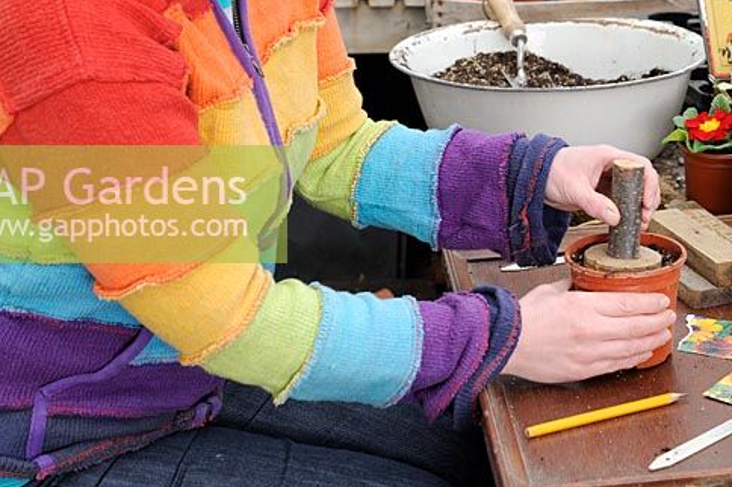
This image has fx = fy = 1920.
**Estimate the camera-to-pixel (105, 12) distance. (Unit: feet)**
about 4.9 feet

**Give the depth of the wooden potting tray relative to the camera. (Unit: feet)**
about 5.3 feet

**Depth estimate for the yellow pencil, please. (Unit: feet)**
about 5.4 feet

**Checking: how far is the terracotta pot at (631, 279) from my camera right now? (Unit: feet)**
about 5.6 feet

